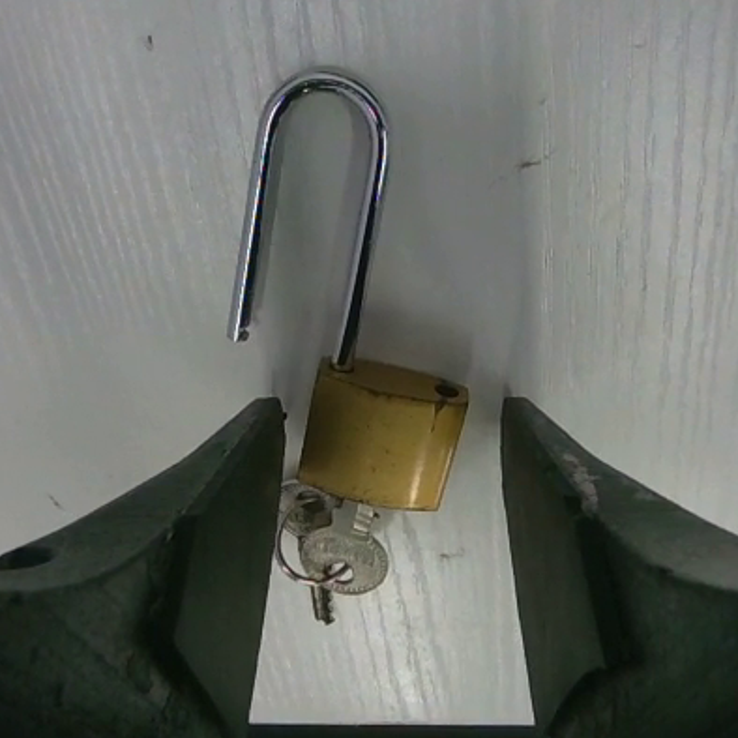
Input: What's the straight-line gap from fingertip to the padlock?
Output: 1.0 cm
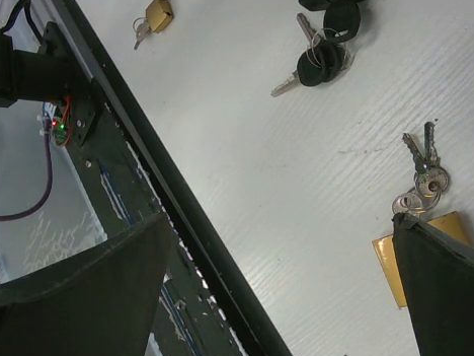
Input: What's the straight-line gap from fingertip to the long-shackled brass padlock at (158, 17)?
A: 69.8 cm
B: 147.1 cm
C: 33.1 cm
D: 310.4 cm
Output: C
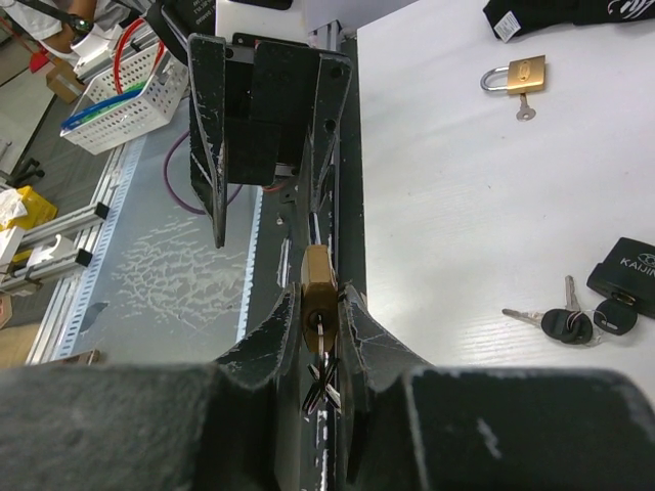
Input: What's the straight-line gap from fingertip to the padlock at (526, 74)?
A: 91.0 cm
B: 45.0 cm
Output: B
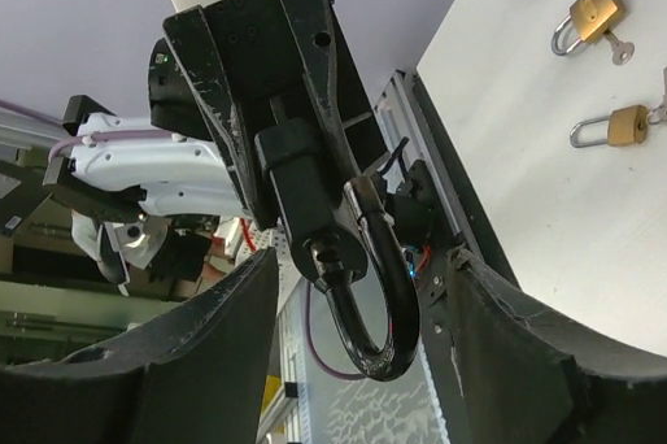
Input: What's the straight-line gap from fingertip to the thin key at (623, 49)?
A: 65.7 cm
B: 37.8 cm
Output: B
